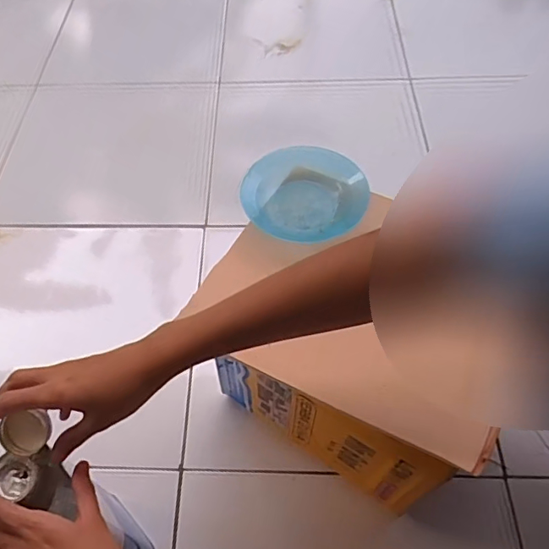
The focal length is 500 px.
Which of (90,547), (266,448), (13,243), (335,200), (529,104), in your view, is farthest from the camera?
(529,104)

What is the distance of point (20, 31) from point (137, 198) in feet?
1.68

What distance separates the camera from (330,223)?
0.51 meters

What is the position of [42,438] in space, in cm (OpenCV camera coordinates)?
(-19.2, 13.6, 40.0)

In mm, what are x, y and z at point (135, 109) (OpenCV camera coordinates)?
(-300, -354, 1077)

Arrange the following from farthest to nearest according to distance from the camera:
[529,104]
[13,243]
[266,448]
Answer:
[529,104]
[13,243]
[266,448]

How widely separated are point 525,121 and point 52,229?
1.10 metres

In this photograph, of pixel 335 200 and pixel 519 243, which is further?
pixel 519 243

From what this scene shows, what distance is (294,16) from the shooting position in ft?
3.86

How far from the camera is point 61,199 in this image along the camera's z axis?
1262 mm

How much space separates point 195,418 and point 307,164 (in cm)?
34.5

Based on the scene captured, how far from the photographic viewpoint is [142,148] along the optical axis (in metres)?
1.18

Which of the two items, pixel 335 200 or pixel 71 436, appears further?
pixel 335 200

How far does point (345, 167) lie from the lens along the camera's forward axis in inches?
21.59

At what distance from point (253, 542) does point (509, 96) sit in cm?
113.7

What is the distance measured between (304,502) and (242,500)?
7.6cm

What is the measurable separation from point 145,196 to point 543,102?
39.08 inches

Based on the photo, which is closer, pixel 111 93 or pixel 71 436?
pixel 71 436

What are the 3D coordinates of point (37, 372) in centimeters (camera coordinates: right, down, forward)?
(-18.5, 7.7, 37.8)

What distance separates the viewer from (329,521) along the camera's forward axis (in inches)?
23.17

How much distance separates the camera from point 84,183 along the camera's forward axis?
4.075 feet

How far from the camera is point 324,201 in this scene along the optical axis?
20.87 inches

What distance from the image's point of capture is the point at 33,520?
13.26 inches
